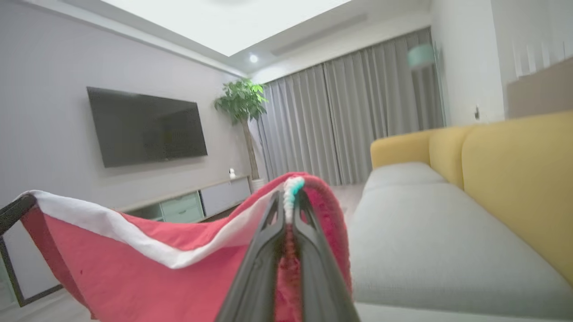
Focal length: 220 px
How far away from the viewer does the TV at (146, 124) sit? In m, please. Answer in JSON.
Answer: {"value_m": 2.3}
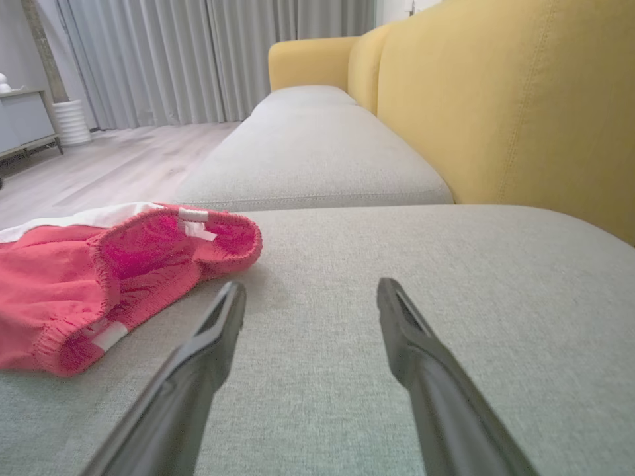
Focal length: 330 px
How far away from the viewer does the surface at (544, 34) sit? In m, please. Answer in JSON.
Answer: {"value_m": 0.5}
